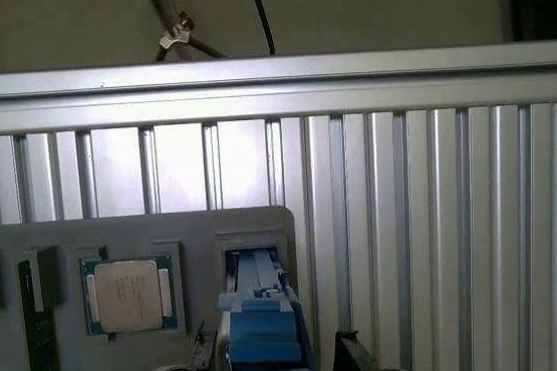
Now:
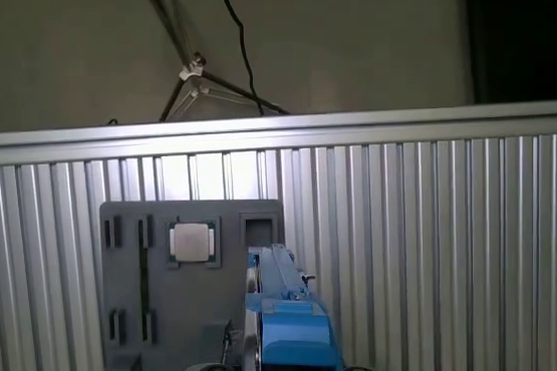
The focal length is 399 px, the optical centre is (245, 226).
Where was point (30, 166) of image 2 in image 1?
out of view
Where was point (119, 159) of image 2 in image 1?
[15, 137]
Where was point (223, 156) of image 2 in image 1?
[204, 130]
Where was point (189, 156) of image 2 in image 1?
[142, 130]
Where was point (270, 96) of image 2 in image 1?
hidden
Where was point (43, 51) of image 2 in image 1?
out of view
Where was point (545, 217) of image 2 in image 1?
out of view
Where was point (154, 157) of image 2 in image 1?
[78, 132]
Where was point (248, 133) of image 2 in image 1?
[250, 88]
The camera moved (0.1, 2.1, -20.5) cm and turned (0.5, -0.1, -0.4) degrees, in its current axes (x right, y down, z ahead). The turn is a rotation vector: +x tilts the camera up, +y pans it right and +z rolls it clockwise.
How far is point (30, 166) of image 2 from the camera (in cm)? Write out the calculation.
Same point in image 1: out of view, so can't triangulate
Depth ≈ 44.8 cm
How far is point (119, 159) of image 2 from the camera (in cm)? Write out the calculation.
Same point in image 1: (15, 137)
Lens distortion: small
Corrected for the turn = (15, 137) rotated by (-0.5, 0.1, 0.4) degrees = (17, 139)
Shift in x = 17 - 119 = -102 px
Pixels from centre = 17 - 245 = -228 px
Depth = (focal length · move right - pixels from centre · move ahead) / shift = (399 · 0.1 - (-228) · (-20.5)) / (-102) = (39.9 - 4674) / (-102) = -4634.1 / (-102) = 45.4 cm
